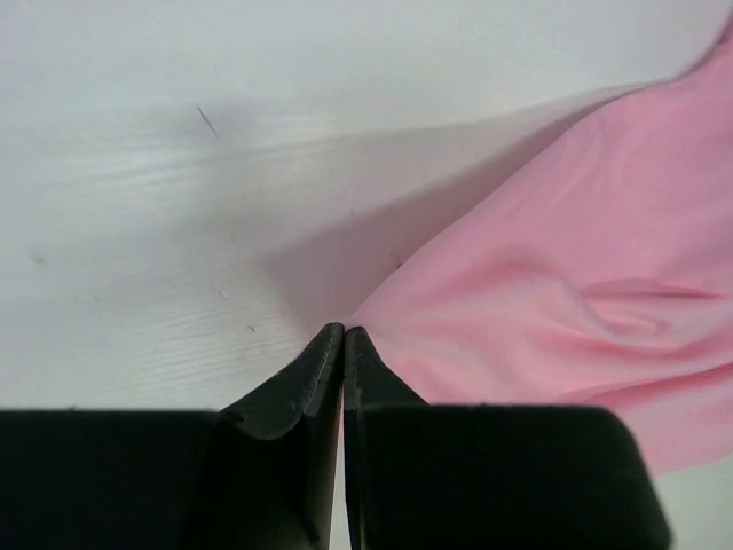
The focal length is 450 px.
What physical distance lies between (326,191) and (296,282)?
54mm

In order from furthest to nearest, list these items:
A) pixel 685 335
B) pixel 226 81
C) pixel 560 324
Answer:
pixel 685 335
pixel 560 324
pixel 226 81

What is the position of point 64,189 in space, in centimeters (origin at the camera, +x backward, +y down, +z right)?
(-20.9, -4.4, -14.0)

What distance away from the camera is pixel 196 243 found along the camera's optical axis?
233 mm

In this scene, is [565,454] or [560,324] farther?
[560,324]

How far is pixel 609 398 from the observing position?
0.324 meters

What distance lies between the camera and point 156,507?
0.097 feet

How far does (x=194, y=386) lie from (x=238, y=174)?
12.2cm

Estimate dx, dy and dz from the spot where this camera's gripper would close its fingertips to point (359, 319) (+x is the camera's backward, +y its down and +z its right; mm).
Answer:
(-115, 5, 4)

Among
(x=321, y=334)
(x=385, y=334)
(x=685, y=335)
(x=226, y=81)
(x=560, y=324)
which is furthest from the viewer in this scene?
(x=685, y=335)

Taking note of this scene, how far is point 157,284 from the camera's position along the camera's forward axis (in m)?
0.233

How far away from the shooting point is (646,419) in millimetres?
341

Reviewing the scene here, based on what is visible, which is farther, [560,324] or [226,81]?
[560,324]

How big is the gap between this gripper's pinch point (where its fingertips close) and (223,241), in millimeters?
117

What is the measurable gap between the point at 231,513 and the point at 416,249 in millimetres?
241

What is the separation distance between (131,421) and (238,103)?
0.710 ft

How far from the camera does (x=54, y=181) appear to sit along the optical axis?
0.207m

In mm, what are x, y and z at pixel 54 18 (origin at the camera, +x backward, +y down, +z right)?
(-191, -114, -133)

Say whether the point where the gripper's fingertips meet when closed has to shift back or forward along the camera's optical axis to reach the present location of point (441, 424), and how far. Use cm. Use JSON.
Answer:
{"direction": "back", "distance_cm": 11.6}

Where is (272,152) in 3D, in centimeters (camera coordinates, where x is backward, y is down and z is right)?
(-23.2, -6.7, -4.6)

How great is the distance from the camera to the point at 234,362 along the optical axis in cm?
25.7

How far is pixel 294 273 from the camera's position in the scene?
0.831 feet

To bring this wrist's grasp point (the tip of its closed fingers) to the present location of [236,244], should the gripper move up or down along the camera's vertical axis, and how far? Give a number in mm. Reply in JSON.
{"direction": "up", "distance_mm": 37}

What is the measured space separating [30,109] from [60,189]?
0.036 m

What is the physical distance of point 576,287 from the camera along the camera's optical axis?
11.20 inches

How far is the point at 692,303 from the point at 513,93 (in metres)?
0.194

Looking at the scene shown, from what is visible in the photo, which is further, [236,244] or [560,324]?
[560,324]
